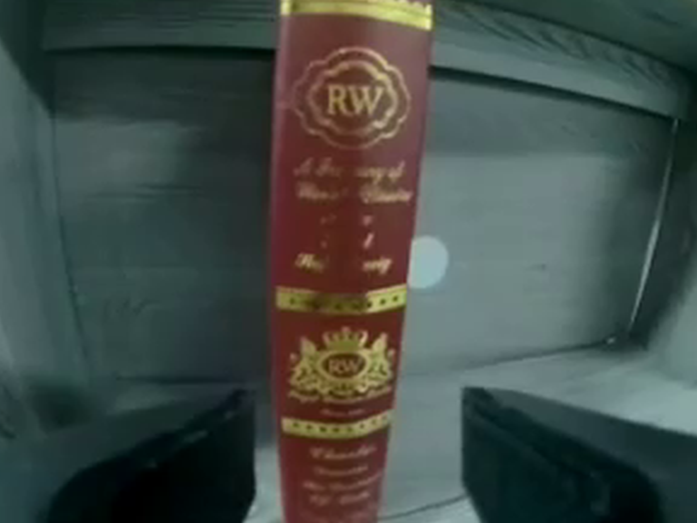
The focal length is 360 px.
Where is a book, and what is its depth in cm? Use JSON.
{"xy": [352, 250], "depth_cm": 11.5}
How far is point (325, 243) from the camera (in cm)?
11.4
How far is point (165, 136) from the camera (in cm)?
24.1
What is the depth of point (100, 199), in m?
0.239
